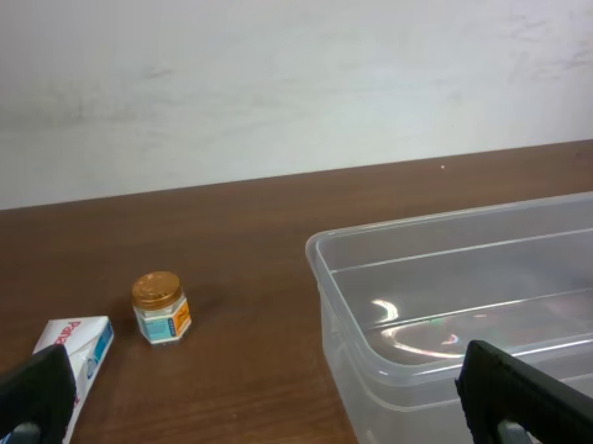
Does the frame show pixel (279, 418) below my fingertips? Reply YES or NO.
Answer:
YES
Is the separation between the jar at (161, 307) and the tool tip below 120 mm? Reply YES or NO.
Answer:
NO
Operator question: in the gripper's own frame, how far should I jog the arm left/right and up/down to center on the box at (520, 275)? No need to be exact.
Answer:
210 mm to the right; 115 mm down
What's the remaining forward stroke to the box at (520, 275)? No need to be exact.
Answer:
210 mm
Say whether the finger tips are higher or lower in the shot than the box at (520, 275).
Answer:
lower
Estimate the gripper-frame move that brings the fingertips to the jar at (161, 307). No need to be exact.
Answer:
87 mm to the left; 128 mm down; 185 mm forward
